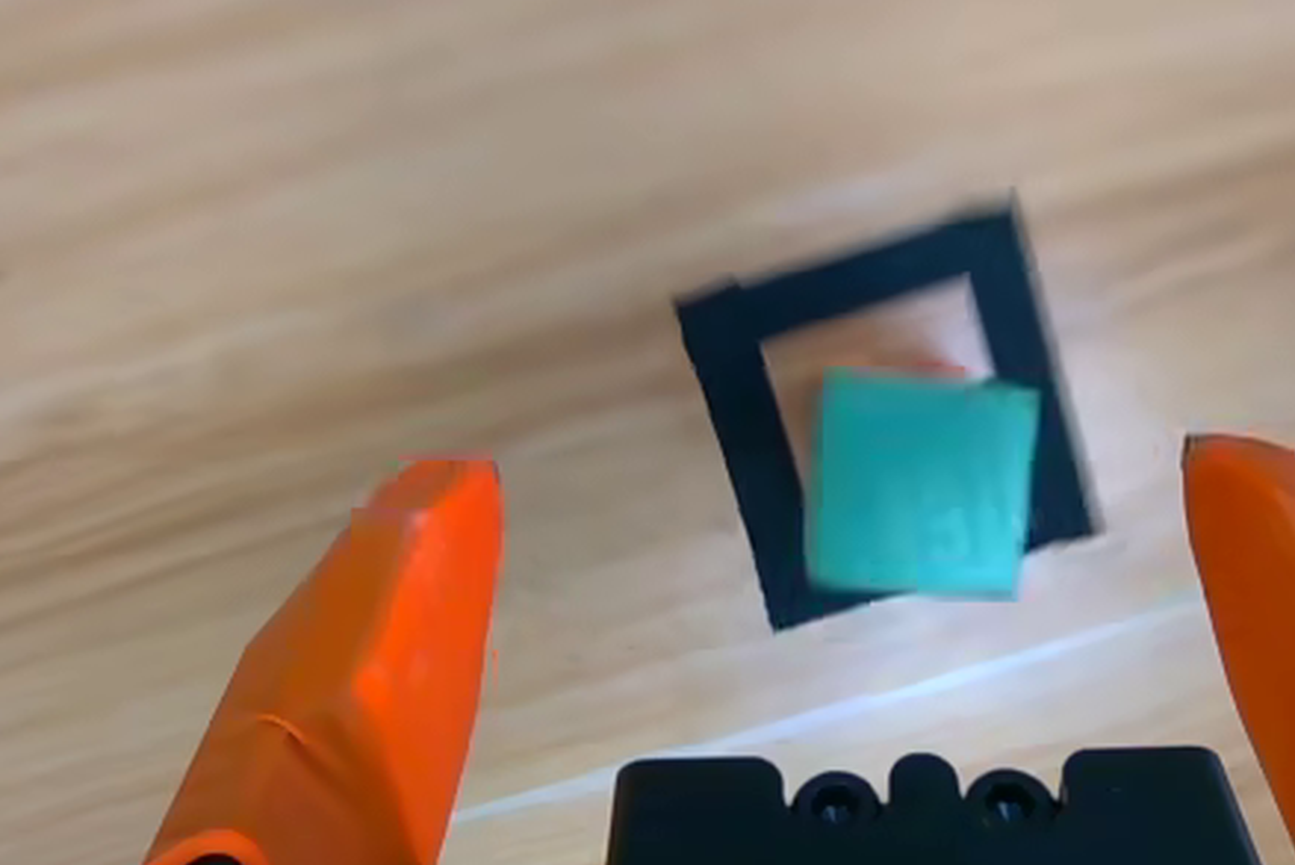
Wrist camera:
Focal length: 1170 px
### Width across the green cube at (924,459), please. Give it in inches.
About 1.9 in.

